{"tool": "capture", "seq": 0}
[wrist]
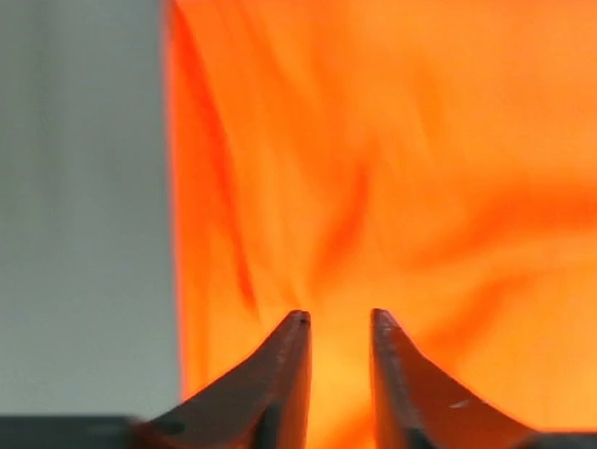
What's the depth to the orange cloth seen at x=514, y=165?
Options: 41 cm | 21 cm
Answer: 21 cm
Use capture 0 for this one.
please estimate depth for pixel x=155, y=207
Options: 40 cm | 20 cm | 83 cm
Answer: 20 cm
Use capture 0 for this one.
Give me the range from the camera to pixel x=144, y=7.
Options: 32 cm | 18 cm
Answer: 18 cm
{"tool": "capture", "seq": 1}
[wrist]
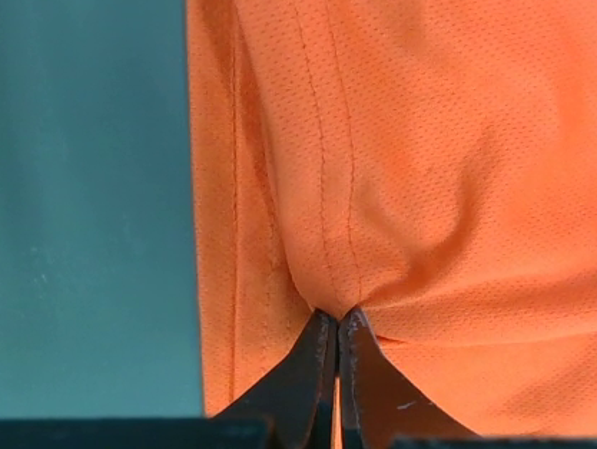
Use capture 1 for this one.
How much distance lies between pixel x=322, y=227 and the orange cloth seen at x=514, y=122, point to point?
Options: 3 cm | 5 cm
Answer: 5 cm
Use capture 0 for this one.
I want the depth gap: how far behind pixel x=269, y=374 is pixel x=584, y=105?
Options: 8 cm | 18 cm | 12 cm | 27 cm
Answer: 12 cm
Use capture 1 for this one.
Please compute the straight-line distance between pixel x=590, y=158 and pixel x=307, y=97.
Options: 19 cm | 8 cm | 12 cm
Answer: 8 cm
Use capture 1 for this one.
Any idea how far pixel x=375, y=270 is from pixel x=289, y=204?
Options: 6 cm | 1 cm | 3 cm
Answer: 3 cm
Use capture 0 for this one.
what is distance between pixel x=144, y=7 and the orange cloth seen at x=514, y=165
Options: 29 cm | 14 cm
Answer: 14 cm
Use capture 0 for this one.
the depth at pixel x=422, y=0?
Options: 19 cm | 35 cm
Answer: 19 cm
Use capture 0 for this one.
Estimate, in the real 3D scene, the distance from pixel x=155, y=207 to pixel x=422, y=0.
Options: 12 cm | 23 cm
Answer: 12 cm
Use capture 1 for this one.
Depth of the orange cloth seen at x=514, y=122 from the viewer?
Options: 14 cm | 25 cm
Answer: 14 cm
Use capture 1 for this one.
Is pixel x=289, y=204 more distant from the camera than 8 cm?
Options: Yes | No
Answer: Yes
